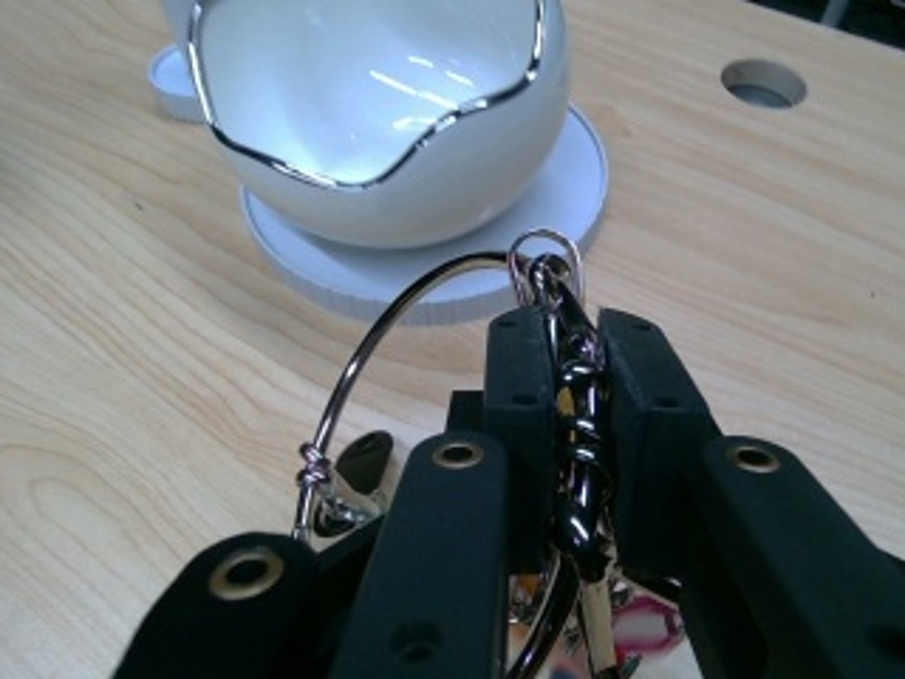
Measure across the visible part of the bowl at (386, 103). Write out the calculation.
Real span: about 12.2 cm
Opposite edges: (210, 124), (561, 124)
Apparent span = 561 - 210 = 351 px
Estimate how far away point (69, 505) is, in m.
0.21
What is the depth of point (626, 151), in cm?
31.7
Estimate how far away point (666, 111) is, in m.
0.34
